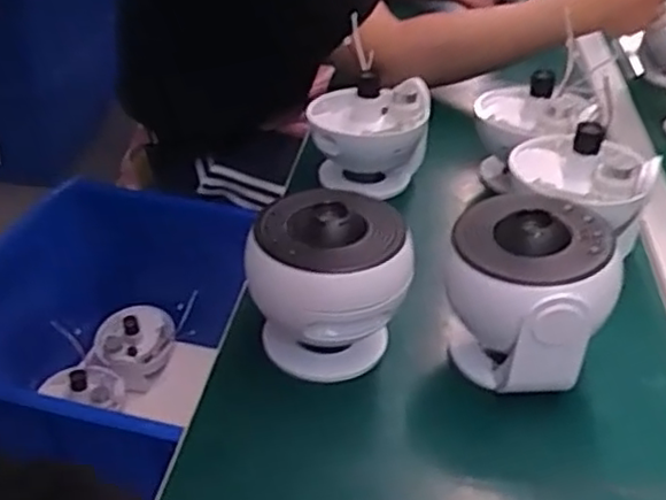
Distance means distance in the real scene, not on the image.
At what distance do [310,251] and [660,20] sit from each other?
0.728 metres

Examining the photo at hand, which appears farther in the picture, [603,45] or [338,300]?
[603,45]

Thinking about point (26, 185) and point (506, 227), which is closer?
point (506, 227)

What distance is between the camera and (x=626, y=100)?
1041mm

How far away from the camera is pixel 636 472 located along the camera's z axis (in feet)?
1.598

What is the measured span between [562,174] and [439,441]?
0.894ft

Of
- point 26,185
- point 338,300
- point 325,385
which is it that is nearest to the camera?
point 338,300

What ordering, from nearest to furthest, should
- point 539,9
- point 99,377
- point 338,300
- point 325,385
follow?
point 338,300 → point 325,385 → point 539,9 → point 99,377

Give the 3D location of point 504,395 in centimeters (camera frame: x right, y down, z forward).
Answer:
(12.0, 10.3, 53.1)

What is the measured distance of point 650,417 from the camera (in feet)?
1.719

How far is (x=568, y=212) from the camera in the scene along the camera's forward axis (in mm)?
525

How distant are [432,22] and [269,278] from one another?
541 mm

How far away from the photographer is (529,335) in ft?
1.609

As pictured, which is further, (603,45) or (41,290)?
(41,290)

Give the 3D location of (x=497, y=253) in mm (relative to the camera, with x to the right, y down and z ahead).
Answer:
(109, 2, 503)

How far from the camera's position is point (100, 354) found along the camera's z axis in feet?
3.580

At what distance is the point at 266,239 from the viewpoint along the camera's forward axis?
49.6 centimetres

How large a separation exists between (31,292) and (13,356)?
9.4 centimetres

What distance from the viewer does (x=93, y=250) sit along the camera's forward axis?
1.080 m

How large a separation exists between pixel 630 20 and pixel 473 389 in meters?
0.610

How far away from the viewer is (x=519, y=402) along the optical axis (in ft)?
1.737

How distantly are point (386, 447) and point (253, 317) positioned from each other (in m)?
0.143

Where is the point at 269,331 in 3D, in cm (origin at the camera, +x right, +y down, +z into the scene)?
(-4.8, 6.1, 55.7)
